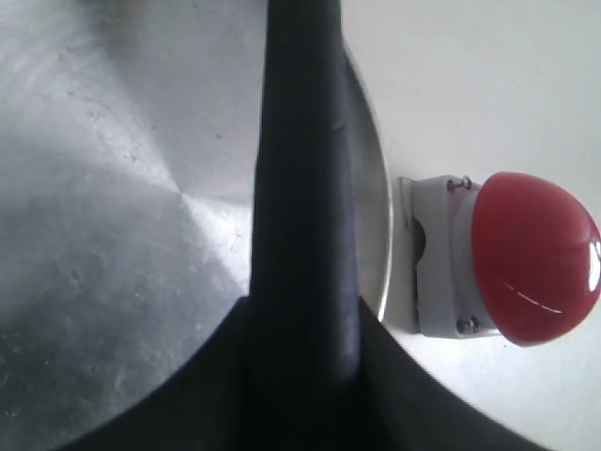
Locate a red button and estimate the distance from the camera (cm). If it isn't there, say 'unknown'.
(535, 258), 22cm
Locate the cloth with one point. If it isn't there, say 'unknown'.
unknown
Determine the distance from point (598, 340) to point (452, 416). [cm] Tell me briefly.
Measured in 3D, the distance from point (598, 340) to point (452, 416) is 49cm.
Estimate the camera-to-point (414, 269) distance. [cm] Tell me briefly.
The z-distance from the camera to point (414, 269) is 25cm.
